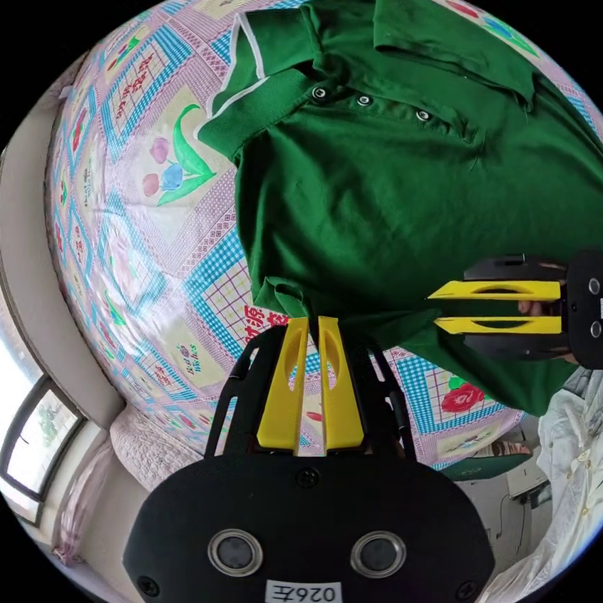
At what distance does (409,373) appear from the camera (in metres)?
0.322

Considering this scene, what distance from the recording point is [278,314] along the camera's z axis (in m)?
0.354

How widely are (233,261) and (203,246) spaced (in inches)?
2.67

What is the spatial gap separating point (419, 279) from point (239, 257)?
27.9 cm

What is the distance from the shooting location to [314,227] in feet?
0.833

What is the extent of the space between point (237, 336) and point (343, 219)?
31.6 cm

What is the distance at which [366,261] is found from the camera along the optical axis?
253 mm

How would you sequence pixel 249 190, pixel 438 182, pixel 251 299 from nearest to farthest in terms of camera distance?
pixel 438 182 < pixel 249 190 < pixel 251 299

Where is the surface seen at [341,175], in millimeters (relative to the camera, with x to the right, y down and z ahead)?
(46, -152, 212)

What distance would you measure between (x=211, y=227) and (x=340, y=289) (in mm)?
236

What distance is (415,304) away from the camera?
10.11 inches

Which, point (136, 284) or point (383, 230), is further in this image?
point (136, 284)

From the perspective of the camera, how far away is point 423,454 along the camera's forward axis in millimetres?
465

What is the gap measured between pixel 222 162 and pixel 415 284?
33.4cm

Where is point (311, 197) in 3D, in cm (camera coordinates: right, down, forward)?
(1.2, -13.1, 23.5)

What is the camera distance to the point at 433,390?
1.073 feet

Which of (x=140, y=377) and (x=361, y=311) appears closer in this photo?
(x=361, y=311)

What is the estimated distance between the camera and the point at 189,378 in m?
0.589

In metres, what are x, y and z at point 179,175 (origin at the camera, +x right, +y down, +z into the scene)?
(-0.214, -0.223, 0.276)

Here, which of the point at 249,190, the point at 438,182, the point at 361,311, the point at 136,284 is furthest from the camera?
the point at 136,284

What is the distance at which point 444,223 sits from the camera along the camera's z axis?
0.666ft

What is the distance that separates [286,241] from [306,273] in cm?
5.2

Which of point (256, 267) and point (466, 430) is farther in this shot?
point (466, 430)
